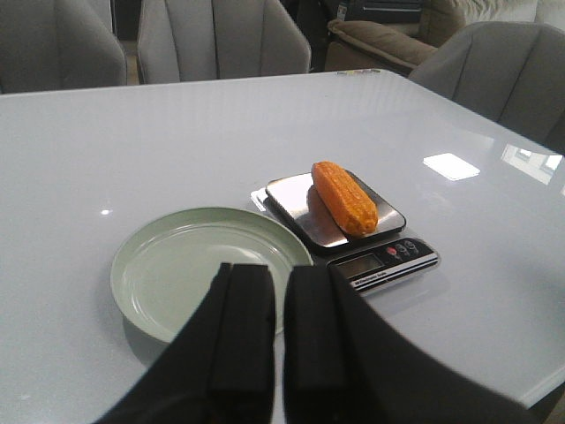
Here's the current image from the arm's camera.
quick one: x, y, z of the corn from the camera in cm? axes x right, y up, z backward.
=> (7.5, -1.7, -47.1)
